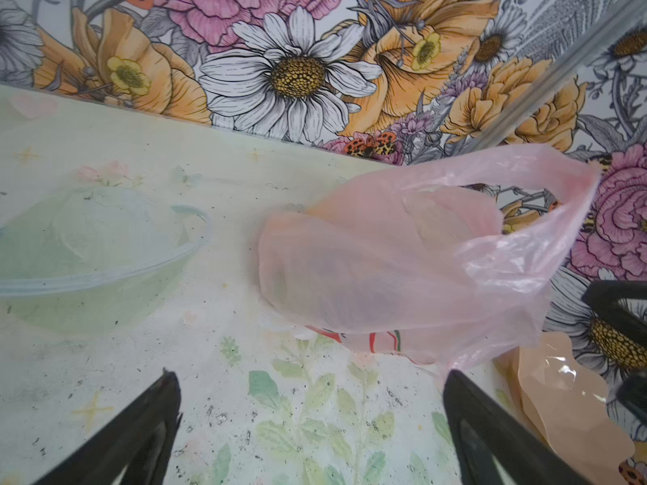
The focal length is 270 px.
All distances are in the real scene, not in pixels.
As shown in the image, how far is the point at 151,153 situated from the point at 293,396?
413mm

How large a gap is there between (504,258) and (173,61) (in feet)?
1.756

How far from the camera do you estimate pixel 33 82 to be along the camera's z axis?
41.2cm

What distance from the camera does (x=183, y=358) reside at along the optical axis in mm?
324

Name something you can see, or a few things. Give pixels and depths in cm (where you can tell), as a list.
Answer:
- bag (397,269)
- peach-pink plate (565,403): 55.7 cm
- clear plastic bowl (74,251)

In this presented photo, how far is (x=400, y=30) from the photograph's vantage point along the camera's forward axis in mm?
487

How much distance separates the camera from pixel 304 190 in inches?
21.73

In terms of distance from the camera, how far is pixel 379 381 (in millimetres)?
424

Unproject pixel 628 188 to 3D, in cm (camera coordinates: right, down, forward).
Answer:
(59.9, -10.1, 55.6)

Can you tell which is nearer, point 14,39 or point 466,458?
point 466,458

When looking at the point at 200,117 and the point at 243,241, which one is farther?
the point at 200,117

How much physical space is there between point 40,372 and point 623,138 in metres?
0.980

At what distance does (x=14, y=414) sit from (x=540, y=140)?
1.000 meters

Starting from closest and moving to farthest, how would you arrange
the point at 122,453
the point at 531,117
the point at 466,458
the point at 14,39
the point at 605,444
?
1. the point at 122,453
2. the point at 466,458
3. the point at 14,39
4. the point at 605,444
5. the point at 531,117

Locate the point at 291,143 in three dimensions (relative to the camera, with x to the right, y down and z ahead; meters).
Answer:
(-0.074, -0.212, 0.615)

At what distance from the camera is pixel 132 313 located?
1.053 ft

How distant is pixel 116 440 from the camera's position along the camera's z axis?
65 millimetres

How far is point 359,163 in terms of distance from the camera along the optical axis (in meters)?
0.689
